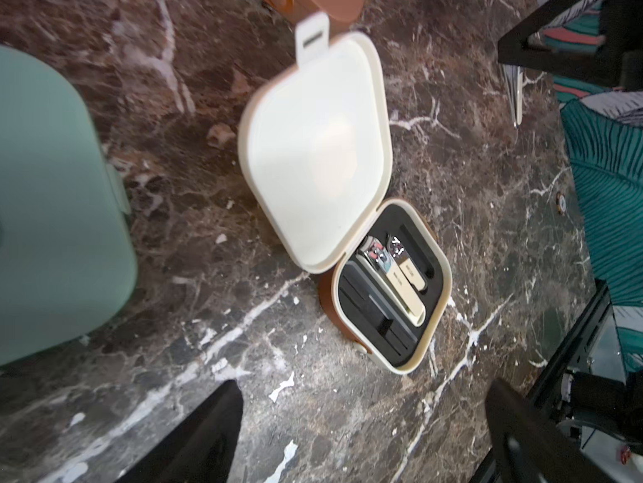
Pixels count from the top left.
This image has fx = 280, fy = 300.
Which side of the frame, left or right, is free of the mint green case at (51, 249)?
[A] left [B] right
[B] right
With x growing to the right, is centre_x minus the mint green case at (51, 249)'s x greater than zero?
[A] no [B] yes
[B] yes
